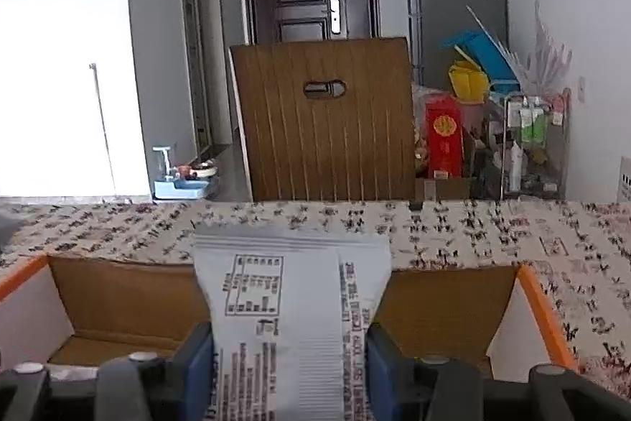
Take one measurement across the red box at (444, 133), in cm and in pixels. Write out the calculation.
Real size ≈ 28.7 cm
Endpoints: (443, 96), (446, 177)
Size in pixels = √((446 − 443)² + (177 − 96)²) = 81 px
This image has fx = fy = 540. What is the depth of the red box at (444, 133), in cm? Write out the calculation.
Distance from the camera = focal length × real size ÷ size in pixels = 540 × 28.7 ÷ 81 = 191.3 cm
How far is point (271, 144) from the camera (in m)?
1.132
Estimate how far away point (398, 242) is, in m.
0.512
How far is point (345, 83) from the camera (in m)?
1.135
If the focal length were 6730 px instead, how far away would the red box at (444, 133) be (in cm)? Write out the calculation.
Distance from the camera = focal length × real size ÷ size in pixels = 6730 × 28.7 ÷ 81 = 2384.6 cm
